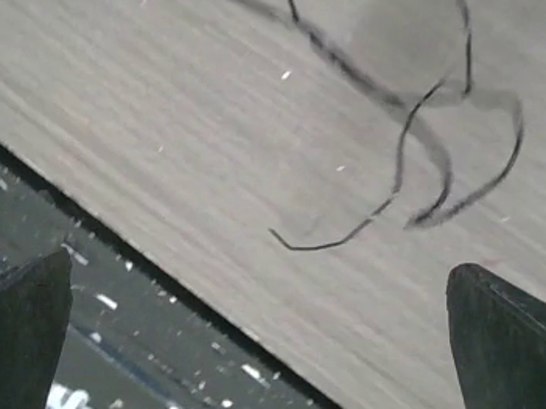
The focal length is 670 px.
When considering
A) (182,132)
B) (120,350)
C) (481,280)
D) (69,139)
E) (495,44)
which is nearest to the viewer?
(481,280)

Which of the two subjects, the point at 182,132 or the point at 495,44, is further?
the point at 182,132

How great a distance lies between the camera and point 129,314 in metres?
0.381

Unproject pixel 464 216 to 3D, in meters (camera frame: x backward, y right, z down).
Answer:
(-0.301, 0.085, 0.006)

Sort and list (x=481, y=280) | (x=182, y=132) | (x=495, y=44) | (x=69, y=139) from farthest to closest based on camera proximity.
1. (x=69, y=139)
2. (x=182, y=132)
3. (x=495, y=44)
4. (x=481, y=280)

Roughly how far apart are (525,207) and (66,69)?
0.233 meters

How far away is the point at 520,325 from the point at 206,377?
29.4cm

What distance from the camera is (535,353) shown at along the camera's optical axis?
3.96 inches

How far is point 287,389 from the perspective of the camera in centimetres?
36.3

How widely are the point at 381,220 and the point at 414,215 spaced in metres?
0.015

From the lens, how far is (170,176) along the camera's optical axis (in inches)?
13.56

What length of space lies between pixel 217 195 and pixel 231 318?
0.226 feet

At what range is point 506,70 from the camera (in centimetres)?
27.5

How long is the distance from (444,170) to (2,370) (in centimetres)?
22.6

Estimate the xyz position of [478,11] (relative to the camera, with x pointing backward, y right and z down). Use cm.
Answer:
(-27.1, 8.3, -7.8)

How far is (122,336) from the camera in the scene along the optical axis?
0.389 meters

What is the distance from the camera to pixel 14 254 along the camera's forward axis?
0.396m

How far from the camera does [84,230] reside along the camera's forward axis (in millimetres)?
374

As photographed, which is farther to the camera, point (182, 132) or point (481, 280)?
point (182, 132)

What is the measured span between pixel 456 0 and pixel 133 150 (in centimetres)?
17.4

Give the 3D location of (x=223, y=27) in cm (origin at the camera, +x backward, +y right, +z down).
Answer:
(-30.9, -2.3, -8.2)

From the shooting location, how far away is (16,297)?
117 millimetres

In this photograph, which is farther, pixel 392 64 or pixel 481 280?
pixel 392 64
